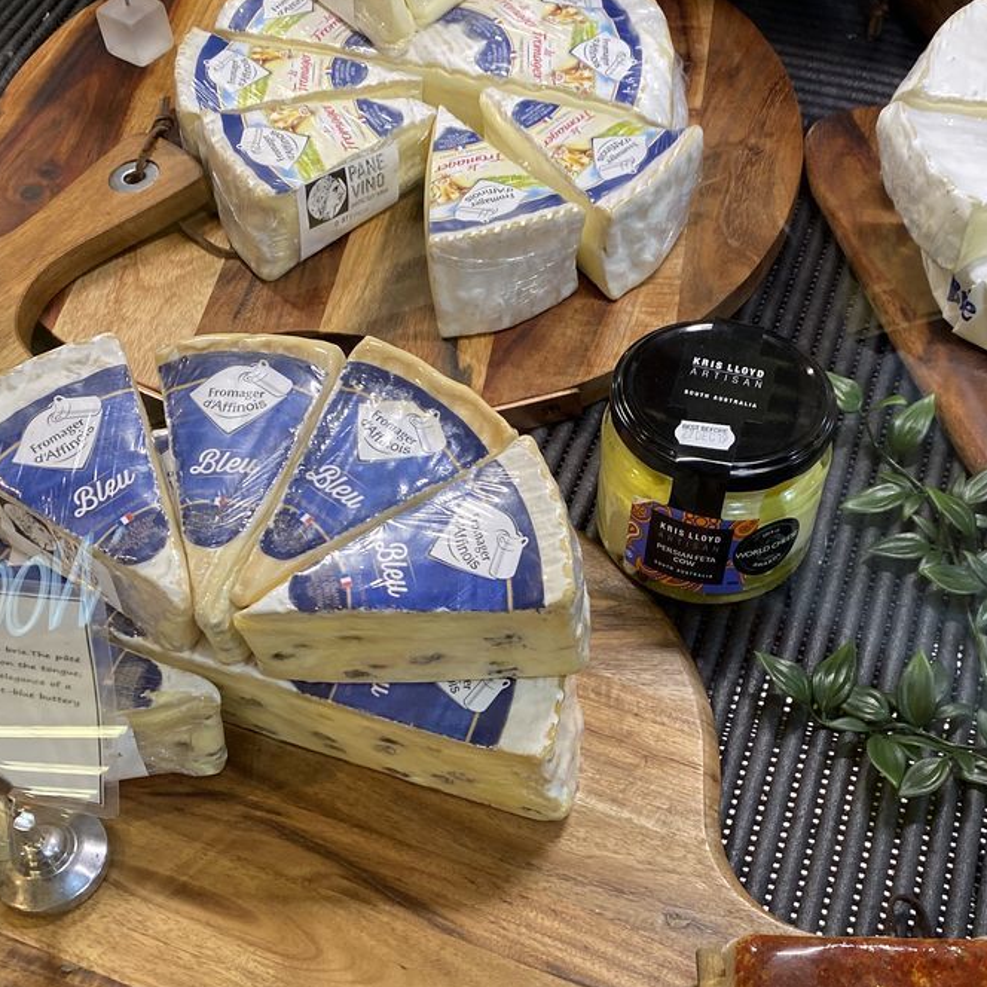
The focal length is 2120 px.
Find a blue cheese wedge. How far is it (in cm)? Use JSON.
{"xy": [440, 589], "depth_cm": 64.1}
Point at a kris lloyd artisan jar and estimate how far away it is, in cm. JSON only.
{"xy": [714, 461], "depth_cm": 65.7}
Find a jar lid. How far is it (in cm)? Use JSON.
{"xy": [721, 405], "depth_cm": 66.7}
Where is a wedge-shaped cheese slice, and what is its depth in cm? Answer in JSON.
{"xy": [419, 727], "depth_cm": 64.8}
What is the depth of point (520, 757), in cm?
63.7
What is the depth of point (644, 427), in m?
0.662
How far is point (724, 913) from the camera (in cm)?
64.3
